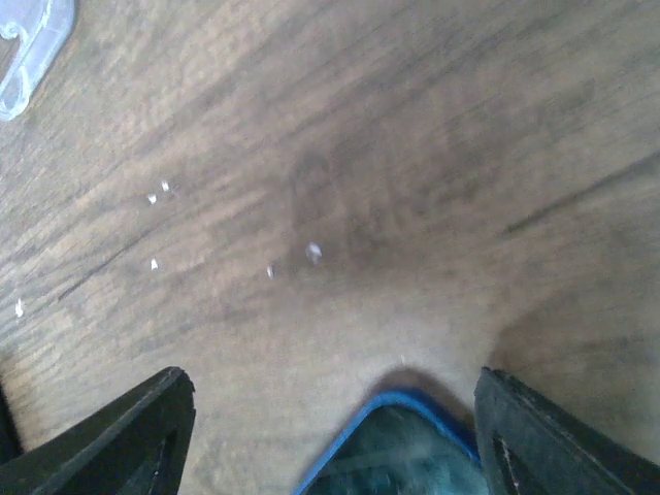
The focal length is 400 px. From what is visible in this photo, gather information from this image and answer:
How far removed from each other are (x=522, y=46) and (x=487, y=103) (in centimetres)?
1.3

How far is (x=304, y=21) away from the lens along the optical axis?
4.37 inches

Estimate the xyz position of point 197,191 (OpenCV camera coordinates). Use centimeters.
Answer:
(-4.4, -1.9, 13.7)

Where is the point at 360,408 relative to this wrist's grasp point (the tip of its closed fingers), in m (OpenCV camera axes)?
(0.008, 0.012, 0.020)

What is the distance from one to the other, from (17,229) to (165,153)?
0.112 m

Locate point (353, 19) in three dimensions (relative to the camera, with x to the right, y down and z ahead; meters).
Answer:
(0.007, -0.060, 0.104)

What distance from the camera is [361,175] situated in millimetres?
108

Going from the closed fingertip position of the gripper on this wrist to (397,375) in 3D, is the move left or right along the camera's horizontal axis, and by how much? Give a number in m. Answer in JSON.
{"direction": "right", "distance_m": 0.017}

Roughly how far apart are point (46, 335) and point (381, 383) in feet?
0.562

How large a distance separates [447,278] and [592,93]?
0.164 feet

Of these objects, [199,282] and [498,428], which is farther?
[199,282]

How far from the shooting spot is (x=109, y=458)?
6.4 cm

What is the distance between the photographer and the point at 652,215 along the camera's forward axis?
8.0 cm

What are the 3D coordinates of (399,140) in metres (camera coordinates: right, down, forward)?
(0.018, -0.027, 0.102)

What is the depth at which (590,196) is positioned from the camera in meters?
0.084

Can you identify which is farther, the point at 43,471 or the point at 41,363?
the point at 41,363

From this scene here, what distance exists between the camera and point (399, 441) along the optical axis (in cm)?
10.3

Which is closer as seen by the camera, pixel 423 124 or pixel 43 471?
pixel 43 471

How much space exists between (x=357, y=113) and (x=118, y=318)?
128 millimetres

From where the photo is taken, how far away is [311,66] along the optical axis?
4.39 inches

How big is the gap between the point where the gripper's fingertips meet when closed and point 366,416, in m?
0.019

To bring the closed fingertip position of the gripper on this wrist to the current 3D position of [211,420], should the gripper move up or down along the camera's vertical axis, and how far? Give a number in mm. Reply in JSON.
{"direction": "down", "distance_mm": 28}

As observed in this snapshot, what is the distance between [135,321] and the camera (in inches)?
6.27

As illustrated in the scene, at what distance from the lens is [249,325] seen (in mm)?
132

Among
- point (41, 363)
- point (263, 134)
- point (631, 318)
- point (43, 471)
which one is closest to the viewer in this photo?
point (43, 471)

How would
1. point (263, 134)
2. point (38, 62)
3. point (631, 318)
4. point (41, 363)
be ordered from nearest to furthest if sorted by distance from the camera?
point (631, 318)
point (263, 134)
point (38, 62)
point (41, 363)

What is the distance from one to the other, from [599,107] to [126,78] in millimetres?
150
